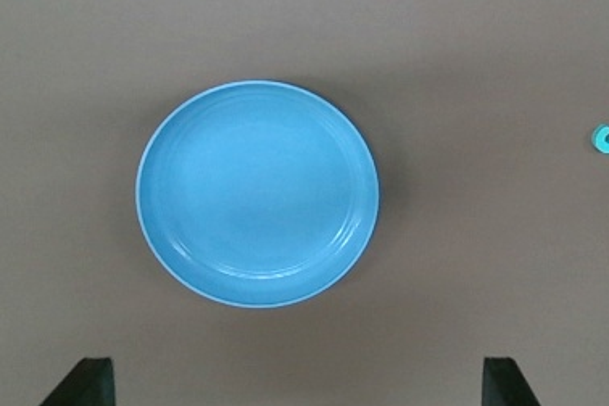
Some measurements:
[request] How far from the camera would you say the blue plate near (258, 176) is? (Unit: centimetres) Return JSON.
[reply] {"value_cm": 53.1}
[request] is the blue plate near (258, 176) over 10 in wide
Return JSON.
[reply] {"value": false}
